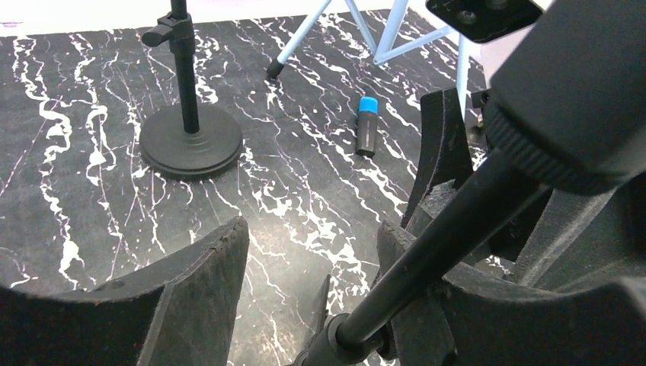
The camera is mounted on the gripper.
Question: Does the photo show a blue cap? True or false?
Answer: True.

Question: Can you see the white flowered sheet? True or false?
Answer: False.

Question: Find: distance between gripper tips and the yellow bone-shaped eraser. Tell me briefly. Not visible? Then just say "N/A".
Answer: N/A

